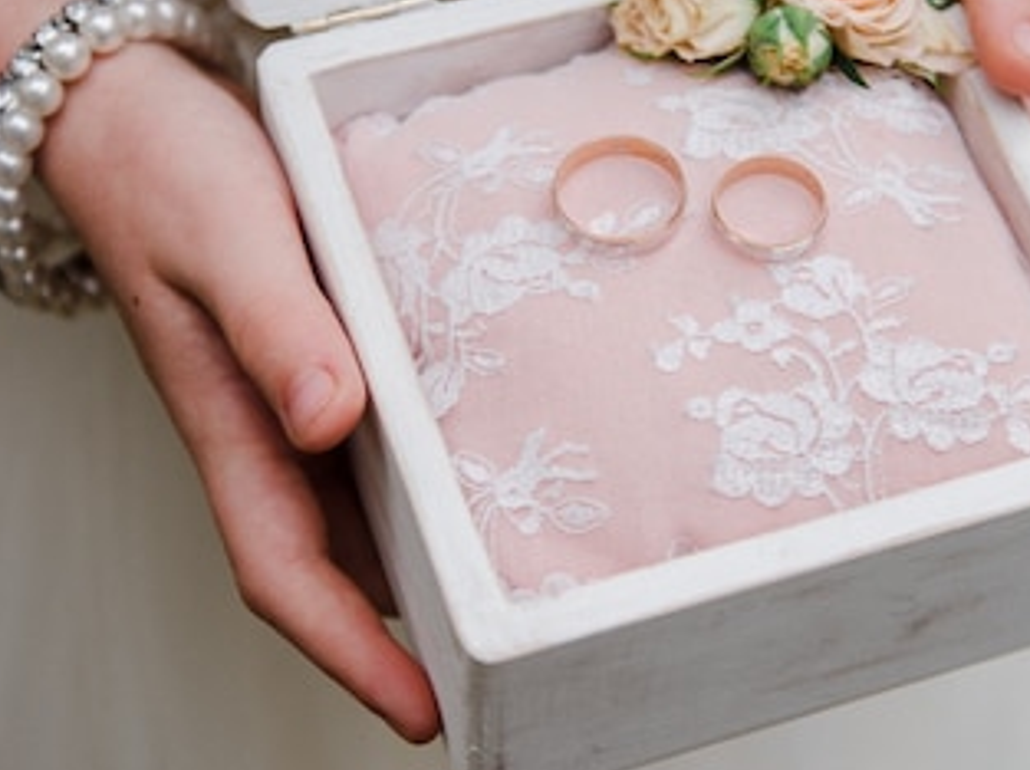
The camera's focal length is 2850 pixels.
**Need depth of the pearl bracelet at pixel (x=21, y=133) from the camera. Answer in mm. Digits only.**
482

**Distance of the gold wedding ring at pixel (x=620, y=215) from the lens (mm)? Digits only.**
457

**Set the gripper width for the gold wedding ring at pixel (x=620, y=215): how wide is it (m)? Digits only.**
0.021

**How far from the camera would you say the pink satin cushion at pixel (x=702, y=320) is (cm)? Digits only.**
44.6

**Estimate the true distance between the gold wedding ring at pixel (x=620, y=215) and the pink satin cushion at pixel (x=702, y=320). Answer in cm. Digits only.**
2.4

